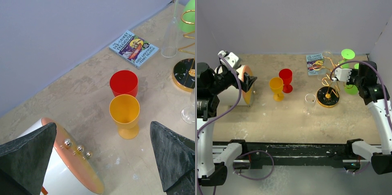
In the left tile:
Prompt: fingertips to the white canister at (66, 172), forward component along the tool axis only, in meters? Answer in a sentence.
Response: The remaining forward travel before the fingers are even with the white canister at (66, 172) is 0.011 m.

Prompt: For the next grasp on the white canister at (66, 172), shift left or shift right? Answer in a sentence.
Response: To center on the white canister at (66, 172), the arm must translate left.

